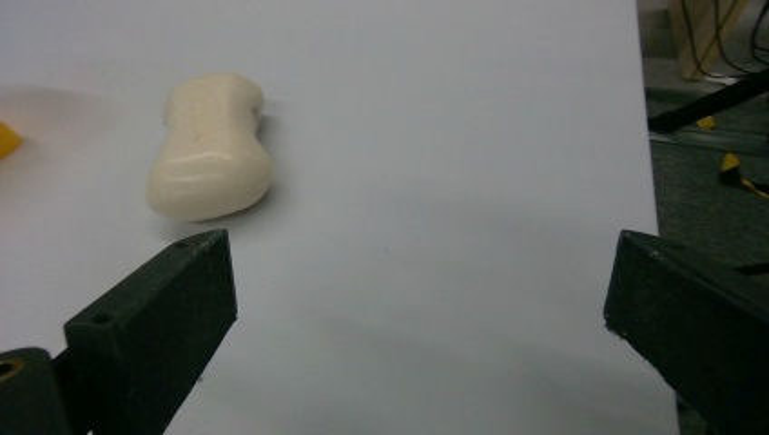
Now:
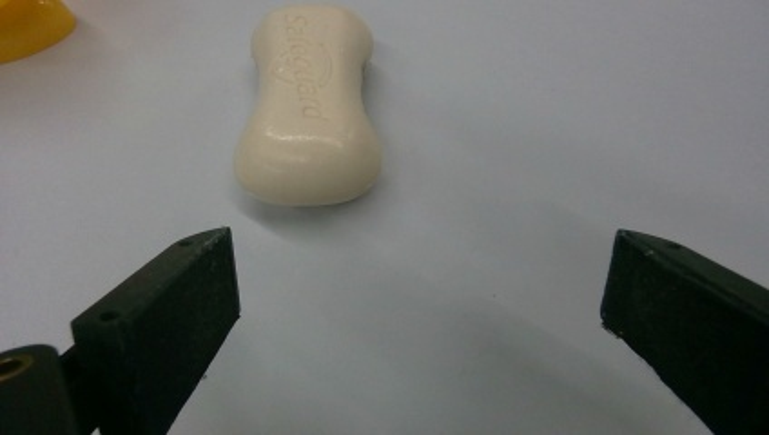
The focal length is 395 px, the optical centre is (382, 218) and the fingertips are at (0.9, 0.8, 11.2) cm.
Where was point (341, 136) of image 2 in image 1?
[229, 150]
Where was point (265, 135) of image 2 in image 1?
[168, 162]
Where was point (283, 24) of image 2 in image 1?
[183, 90]
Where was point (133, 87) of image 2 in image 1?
[69, 173]
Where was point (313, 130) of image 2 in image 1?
[204, 150]
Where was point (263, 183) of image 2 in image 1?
[170, 200]
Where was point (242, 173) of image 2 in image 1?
[152, 197]
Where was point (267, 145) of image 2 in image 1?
[169, 169]
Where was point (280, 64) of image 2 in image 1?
[179, 114]
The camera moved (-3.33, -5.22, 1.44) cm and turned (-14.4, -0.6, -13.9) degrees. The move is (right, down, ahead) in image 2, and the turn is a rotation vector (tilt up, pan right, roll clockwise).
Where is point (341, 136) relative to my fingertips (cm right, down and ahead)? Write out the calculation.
Same point in image 1: (229, 150)
Lens distortion: small
Corrected for the turn = (229, 150) rotated by (14.4, 0.6, 13.9) degrees = (255, 3)
Disparity in y = 3 - 136 = -133 px
Pixels from centre = 3 - 218 = -215 px
Depth = (focal length · move down - pixels from centre · move ahead) / disparity = (395 · (-5.22) - (-215) · 1.44) / (-133) = (-2061.9 - (-309.6)) / (-133) = -1752.3 / (-133) = 13.2 cm
Right of the camera = (x - centre x) · depth / focal length = (341 - 382) · 13.2 / 395 = -1.4 cm
Down from the camera = (y - centre y) · depth / focal length = (136 - 218) · 13.2 / 395 = -2.7 cm
Offset = (right, down, depth) - fingertips = (-1.4, -2.7, 13.2) - (0.9, 0.8, 11.2) = (-2.3, -3.5, 2.0) cm
If I closed now, would that point be between the fingertips? no
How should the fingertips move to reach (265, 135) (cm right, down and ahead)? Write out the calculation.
Same point in image 1: (168, 162)
Lens distortion: small
Corrected for the turn = (168, 162) rotated by (14.4, 0.6, 13.9) degrees = (189, 1)
Disparity in y = 1 - 135 = -134 px
Pixels from centre = 1 - 218 = -217 px
Depth = (focal length · move down - pixels from centre · move ahead) / disparity = (395 · (-5.22) - (-217) · 1.44) / (-134) = (-2061.9 - (-312.48)) / (-134) = -1749.42 / (-134) = 13.1 cm
Right of the camera = (x - centre x) · depth / focal length = (265 - 382) · 13.1 / 395 = -3.9 cm
Down from the camera = (y - centre y) · depth / focal length = (135 - 218) · 13.1 / 395 = -2.8 cm
Offset = (right, down, depth) - fingertips = (-3.9, -2.8, 13.1) - (0.9, 0.8, 11.2) = (-4.8, -3.6, 1.9) cm
If I closed now, would that point be between the fingertips? no
